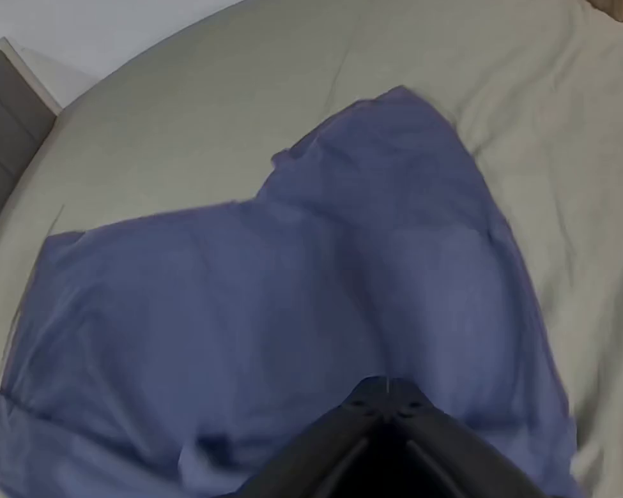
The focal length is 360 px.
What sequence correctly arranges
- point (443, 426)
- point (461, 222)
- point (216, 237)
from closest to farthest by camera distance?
1. point (443, 426)
2. point (461, 222)
3. point (216, 237)

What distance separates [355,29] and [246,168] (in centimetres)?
28.9

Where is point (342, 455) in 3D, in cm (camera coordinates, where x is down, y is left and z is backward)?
(4.4, -0.5, -7.0)

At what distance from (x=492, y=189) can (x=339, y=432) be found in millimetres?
236

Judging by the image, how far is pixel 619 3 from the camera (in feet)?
0.924

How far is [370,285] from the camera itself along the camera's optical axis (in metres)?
0.228

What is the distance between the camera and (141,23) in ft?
2.947

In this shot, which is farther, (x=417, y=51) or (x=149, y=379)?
(x=417, y=51)

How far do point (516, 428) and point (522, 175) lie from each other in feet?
0.624

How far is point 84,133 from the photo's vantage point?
0.745 metres

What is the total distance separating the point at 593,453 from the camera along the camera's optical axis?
139 millimetres

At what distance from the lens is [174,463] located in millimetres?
231

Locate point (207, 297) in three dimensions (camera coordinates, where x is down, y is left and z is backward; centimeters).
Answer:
(3.9, 8.4, -28.8)

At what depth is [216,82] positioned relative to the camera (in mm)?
547

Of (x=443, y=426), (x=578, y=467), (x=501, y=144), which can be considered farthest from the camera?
(x=501, y=144)

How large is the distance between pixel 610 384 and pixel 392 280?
0.499 feet

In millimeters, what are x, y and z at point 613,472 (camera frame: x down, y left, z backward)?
(131, -158, -128)

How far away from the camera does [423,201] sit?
244 mm

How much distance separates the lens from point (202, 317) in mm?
281

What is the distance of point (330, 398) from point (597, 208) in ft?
0.752

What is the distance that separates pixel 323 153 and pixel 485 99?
167 mm

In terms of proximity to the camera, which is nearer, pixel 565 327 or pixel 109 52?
pixel 565 327

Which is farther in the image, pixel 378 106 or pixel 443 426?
pixel 378 106
